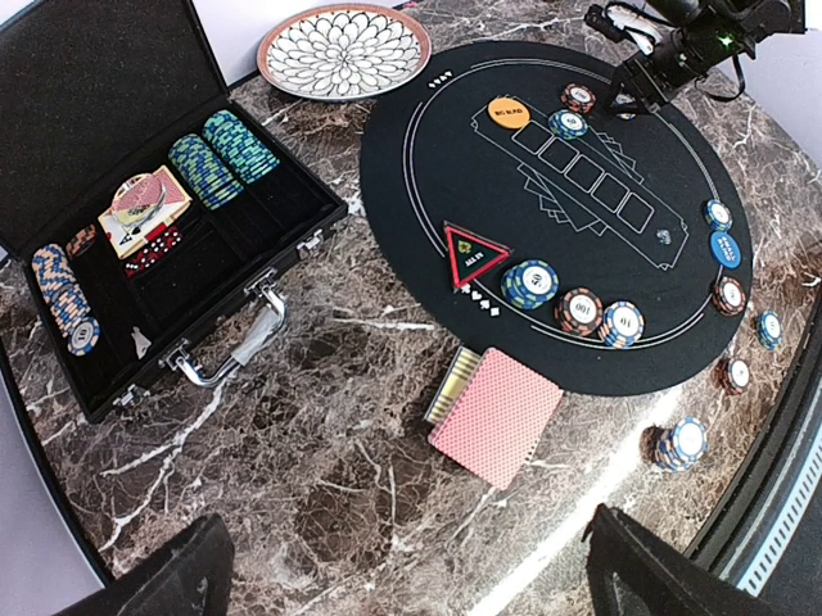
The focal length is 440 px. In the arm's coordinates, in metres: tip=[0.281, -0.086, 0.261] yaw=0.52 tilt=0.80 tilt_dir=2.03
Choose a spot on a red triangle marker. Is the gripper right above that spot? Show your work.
Red triangle marker: pixel (475, 256)
Spot straight below the gripper: (389, 498)
Error right in the image ≈ 0.078 m
Error up in the image ≈ 0.207 m
Image right, in the arm's axes = (cos(yaw), sin(yaw)) = (cos(0.52), sin(0.52)) = (0.868, 0.497)
Image up, in the arm's axes = (-sin(yaw), cos(yaw)) = (-0.497, 0.868)
Move = error right · image right + error up · image up = 0.078 · (0.868, 0.497) + 0.207 · (-0.497, 0.868) = (-0.035, 0.218) m
Goal = tip + move = (0.281, -0.086) + (-0.035, 0.218) = (0.246, 0.132) m
Distance to move = √((-0.035)² + 0.218²) = 0.221 m
Lined up (within 0.02 m)? 0.221 ≥ 0.02, so no
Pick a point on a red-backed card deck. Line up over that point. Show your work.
Red-backed card deck: pixel (492, 429)
Spot straight below the gripper: (389, 498)
Error right in the image ≈ 0.075 m
Error up in the image ≈ 0.050 m
Image right, in the arm's axes = (cos(yaw), sin(yaw)) = (cos(0.52), sin(0.52)) = (0.868, 0.497)
Image up, in the arm's axes = (-sin(yaw), cos(yaw)) = (-0.497, 0.868)
Move = error right · image right + error up · image up = 0.075 · (0.868, 0.497) + 0.050 · (-0.497, 0.868) = (0.040, 0.081) m
Goal = tip + move = (0.281, -0.086) + (0.040, 0.081) = (0.321, -0.005) m
Distance to move = √(0.040² + 0.081²) = 0.090 m
Lined up before the move (within 0.02 m)? 0.090 ≥ 0.02, so no
